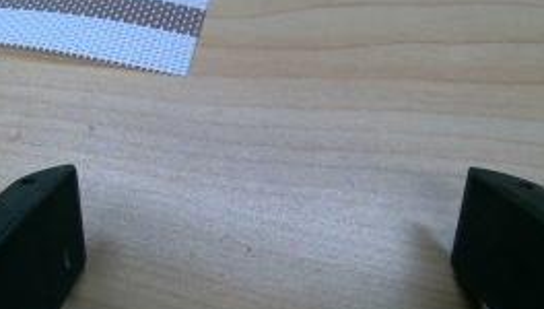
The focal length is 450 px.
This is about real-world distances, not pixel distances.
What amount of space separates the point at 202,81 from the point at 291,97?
25 mm

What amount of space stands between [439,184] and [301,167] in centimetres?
3.5

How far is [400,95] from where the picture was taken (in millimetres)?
128

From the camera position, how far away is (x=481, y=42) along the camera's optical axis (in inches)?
5.52

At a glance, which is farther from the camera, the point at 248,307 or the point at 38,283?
the point at 248,307

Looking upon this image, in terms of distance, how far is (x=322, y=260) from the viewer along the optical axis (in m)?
0.104

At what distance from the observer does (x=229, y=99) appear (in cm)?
12.2

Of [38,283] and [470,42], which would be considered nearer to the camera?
[38,283]

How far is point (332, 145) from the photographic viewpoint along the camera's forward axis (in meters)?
0.118

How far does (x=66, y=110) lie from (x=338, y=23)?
0.084m

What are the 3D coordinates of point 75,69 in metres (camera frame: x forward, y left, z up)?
(0.123, 0.056, 0.024)

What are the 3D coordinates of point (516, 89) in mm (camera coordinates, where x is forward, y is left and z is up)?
(133, -68, 18)

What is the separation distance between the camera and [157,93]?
0.398 ft

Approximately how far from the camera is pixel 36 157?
0.357 ft

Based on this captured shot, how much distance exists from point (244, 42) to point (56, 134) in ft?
0.194

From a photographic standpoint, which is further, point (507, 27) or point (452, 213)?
point (507, 27)

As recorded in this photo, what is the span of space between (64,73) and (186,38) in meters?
0.036

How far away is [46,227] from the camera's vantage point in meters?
0.070

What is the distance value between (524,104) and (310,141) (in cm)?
6.2

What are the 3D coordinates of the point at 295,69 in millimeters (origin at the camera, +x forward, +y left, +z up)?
(129, -6, 24)

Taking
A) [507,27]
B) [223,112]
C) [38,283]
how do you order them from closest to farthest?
[38,283]
[223,112]
[507,27]

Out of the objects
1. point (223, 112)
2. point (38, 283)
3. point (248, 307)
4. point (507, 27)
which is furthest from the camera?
point (507, 27)

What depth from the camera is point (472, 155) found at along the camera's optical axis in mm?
121
